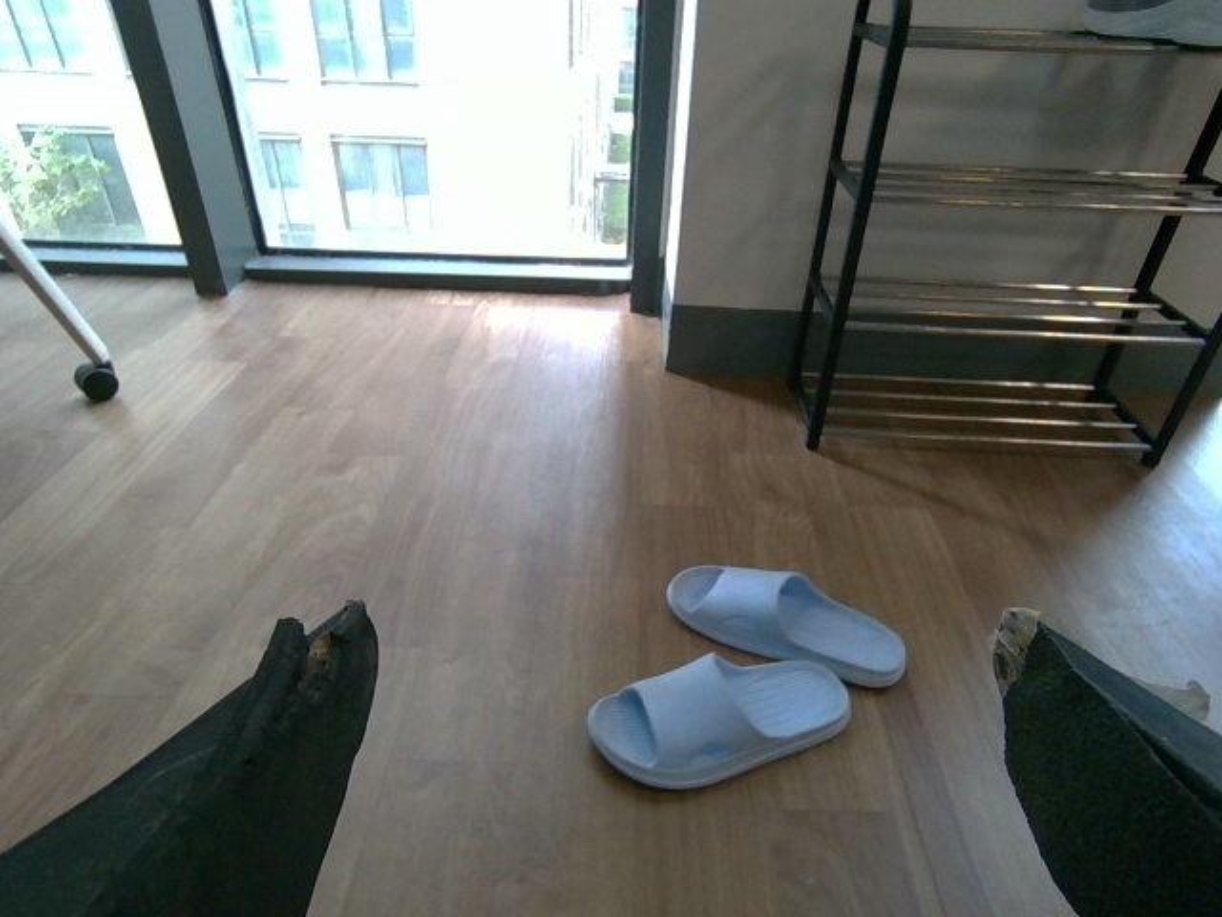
> If the pale blue slide @ 766,612 were slid straight toward the caster @ 96,381, would it move right or left across the image?
Left.
> Say someone nudges the rack @ 1110,323 straight away from the middle of the picture. Would it slide right or left?
Right.
> If you tore the picture into two strips with a vertical tear separating the caster @ 96,381 from the pale blue slide @ 766,612, which strip would the caster @ 96,381 be on, the right or left strip?
Left.
> If the pale blue slide @ 766,612 were picked up and set down right beside the caster @ 96,381, would it have moved mostly away from the camera or toward the camera?
Away from the camera.
> If only the left half of the picture were blacked out, would the rack @ 1110,323 be mostly blacked out too?
No.
